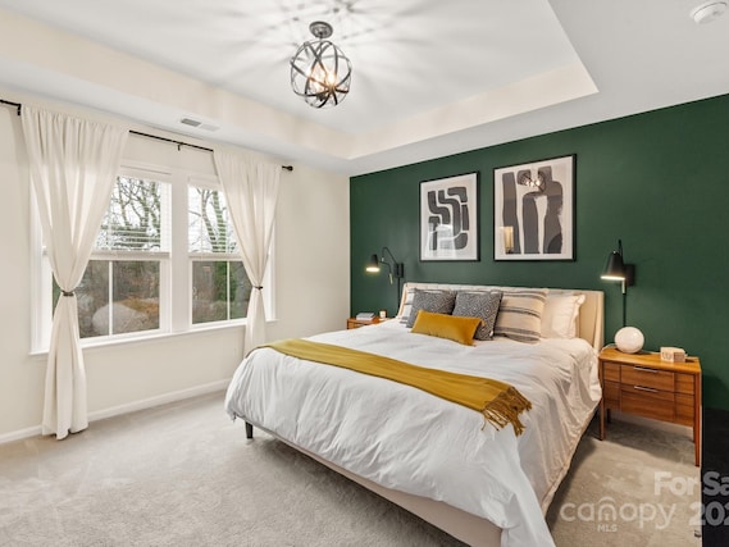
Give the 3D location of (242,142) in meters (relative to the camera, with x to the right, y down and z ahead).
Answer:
(-1.23, -1.32, 3.92)

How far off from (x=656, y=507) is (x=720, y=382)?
1354 millimetres

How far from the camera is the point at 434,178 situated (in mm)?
4331

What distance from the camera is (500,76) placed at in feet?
9.77

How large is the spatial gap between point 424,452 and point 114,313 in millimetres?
3026

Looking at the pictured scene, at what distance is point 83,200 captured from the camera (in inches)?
122

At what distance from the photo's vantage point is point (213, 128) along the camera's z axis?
11.6 ft

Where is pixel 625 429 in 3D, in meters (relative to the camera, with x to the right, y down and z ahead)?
(2.01, 1.20, 2.89)

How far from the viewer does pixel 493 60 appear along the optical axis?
2.76 m

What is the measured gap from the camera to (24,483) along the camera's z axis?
231cm

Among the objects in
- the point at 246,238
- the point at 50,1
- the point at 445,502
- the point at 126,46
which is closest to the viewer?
the point at 445,502

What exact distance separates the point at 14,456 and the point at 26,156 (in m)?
2.10

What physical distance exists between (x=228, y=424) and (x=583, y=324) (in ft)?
10.1

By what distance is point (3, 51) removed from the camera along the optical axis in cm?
236

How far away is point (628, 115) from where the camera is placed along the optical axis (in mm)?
3073

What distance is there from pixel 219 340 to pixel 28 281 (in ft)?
5.29

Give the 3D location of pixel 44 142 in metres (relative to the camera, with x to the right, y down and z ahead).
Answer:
(-2.34, -0.96, 2.88)

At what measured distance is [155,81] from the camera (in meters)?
2.95

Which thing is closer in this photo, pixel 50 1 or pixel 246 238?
pixel 50 1

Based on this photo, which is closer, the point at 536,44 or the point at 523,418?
the point at 523,418

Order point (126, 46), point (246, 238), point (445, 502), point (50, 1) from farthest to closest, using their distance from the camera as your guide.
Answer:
point (246, 238) → point (126, 46) → point (50, 1) → point (445, 502)

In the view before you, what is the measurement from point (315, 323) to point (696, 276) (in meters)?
3.82

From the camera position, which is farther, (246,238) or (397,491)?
(246,238)
